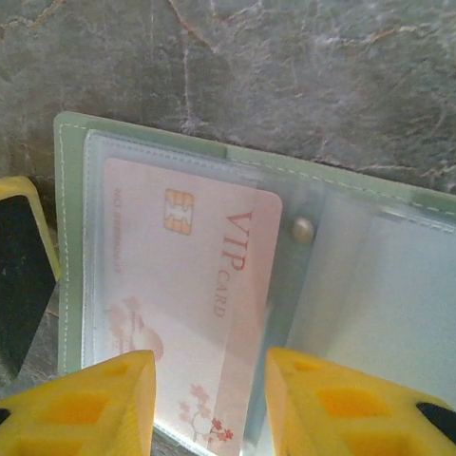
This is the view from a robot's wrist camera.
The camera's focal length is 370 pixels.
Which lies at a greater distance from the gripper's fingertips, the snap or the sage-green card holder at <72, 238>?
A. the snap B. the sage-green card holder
B.
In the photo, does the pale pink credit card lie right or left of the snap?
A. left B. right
A.
